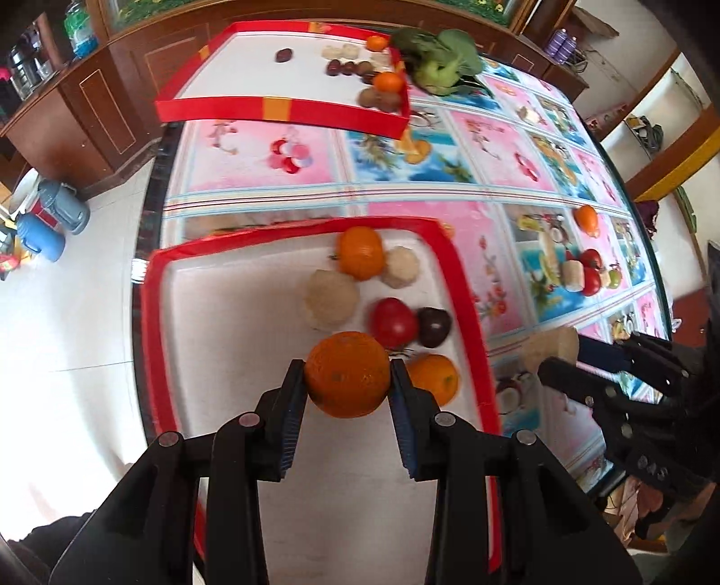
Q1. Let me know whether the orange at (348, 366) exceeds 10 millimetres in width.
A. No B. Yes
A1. B

